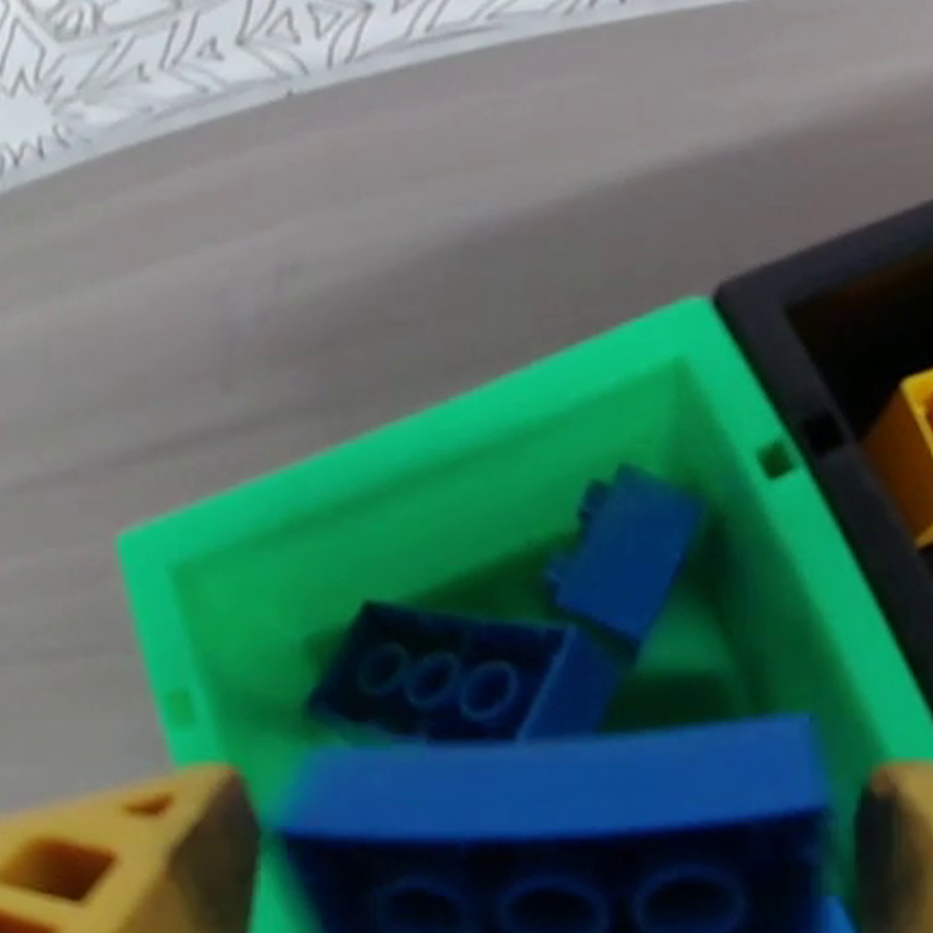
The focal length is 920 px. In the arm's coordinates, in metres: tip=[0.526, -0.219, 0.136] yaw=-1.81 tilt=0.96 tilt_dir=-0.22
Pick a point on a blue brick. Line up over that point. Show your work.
Blue brick: pixel (614, 581)
Spot straight below the gripper: (560, 826)
Offset right in the image ≈ 0.011 m
Offset up in the image ≈ 0.047 m
Image right, in the arm's axes = (cos(yaw), sin(yaw)) = (cos(-1.81), sin(-1.81)) = (-0.237, -0.972)
Image up, in the arm's axes = (-sin(yaw), cos(yaw)) = (0.972, -0.237)
Move = offset right × image right + offset up × image up = 0.011 × (-0.237, -0.972) + 0.047 × (0.972, -0.237) = (0.043, -0.022) m
Target = tip + move = (0.526, -0.219) + (0.043, -0.022) = (0.569, -0.241) m
Length of the move = √(0.043² + (-0.022)²) = 0.048 m
Lined up already (within 0.02 m)? 0.048 ≥ 0.02, so no
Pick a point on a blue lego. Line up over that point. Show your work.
Blue lego: pixel (644, 866)
Spot straight below the gripper: (560, 826)
Offset right in the image ≈ 0.011 m
Offset up in the image ≈ -0.006 m
Image right, in the arm's axes = (cos(yaw), sin(yaw)) = (cos(-1.81), sin(-1.81)) = (-0.237, -0.972)
Image up, in the arm's axes = (-sin(yaw), cos(yaw)) = (0.972, -0.237)
Move = offset right × image right + offset up × image up = 0.011 × (-0.237, -0.972) + (-0.006) × (0.972, -0.237) = (-0.008, -0.009) m
Target = tip + move = (0.526, -0.219) + (-0.008, -0.009) = (0.518, -0.228) m
Length of the move = √((-0.008)² + (-0.009)²) = 0.012 m
Lined up already (within 0.02 m)? 0.012 < 0.02, so yes
